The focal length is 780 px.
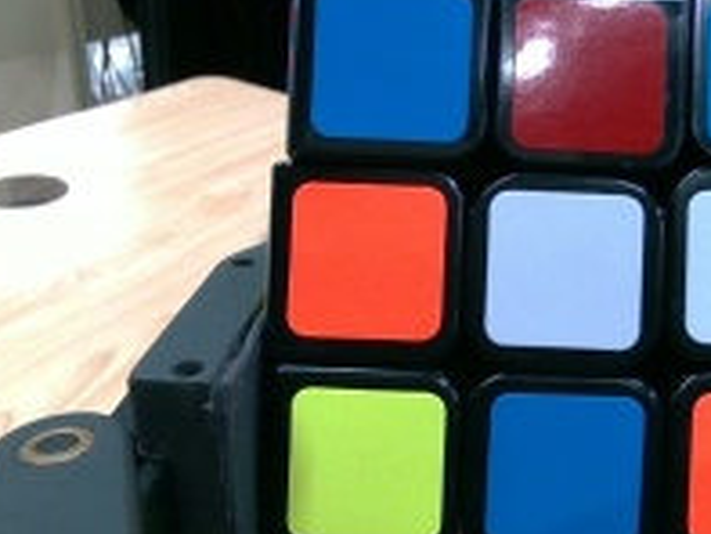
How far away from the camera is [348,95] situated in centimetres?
8.2

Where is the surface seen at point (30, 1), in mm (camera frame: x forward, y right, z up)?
(1727, -669, 553)

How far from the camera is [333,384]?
8.4 centimetres

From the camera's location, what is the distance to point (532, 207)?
3.19 inches

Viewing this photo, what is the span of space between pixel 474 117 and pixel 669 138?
2.1cm

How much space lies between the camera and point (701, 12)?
7.8cm

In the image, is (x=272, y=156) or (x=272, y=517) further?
(x=272, y=156)

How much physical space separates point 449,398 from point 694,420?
2.6cm

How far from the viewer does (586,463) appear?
0.080 m

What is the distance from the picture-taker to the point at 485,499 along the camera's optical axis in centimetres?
8.2

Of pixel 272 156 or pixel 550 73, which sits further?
pixel 272 156

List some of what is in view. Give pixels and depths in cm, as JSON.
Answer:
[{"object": "multicoloured plastic puzzle cube", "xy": [564, 283], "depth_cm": 8.1}]

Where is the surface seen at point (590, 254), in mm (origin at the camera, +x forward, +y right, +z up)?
(80, 25, 1)

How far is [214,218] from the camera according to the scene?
467 millimetres

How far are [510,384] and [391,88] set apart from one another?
0.033 metres

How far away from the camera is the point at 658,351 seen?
0.081 meters

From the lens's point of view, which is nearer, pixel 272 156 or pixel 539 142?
pixel 539 142
